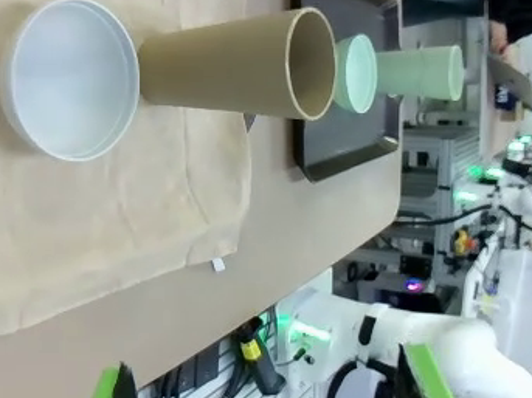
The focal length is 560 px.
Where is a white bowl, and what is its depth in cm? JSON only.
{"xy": [69, 76], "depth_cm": 42.5}
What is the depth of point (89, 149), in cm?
40.9
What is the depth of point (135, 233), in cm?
50.4
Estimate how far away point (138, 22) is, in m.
0.500
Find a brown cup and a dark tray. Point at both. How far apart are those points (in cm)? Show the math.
Brown cup: pixel (267, 65), depth ≈ 40.2 cm
Dark tray: pixel (343, 140), depth ≈ 92.0 cm
Gap across the image ≈ 16.2 cm
Depth gap = 92.0 − 40.2 = 51.8 cm
Straight-line distance = √(gap across the image² + depth gap²) = √(16.2² + 51.8²) = 54.3 cm
